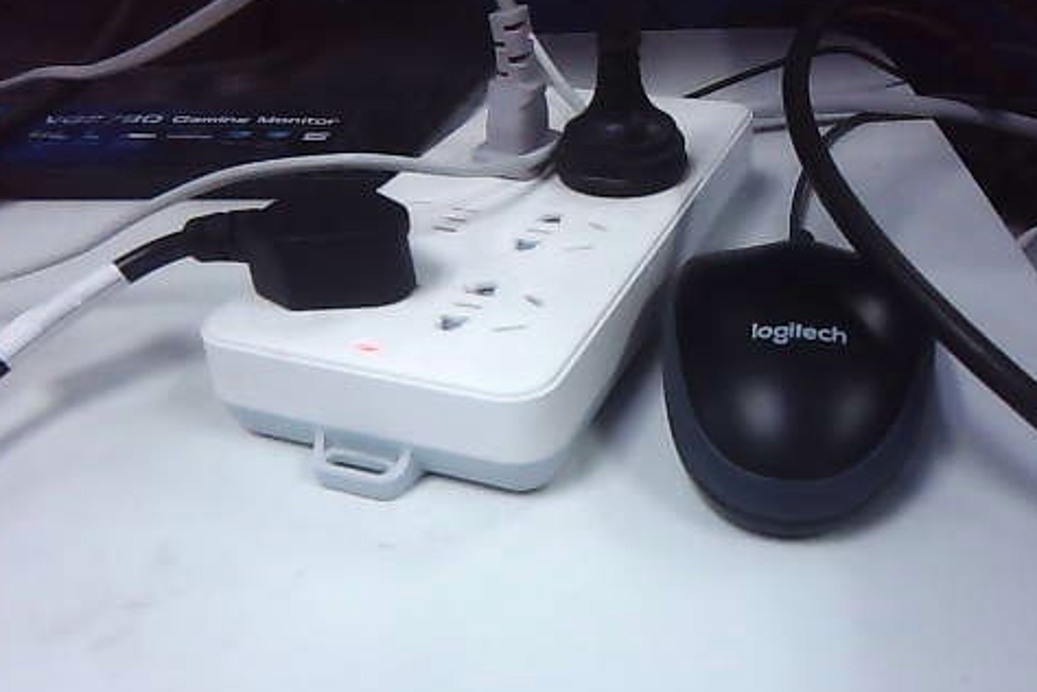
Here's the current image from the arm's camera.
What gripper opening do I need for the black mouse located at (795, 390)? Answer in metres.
roughly 0.055 metres

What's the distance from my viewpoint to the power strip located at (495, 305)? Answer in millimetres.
roughly 231 millimetres

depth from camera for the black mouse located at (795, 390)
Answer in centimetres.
roughly 19.9 centimetres

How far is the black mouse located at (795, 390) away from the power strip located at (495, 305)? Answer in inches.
roughly 2.9 inches

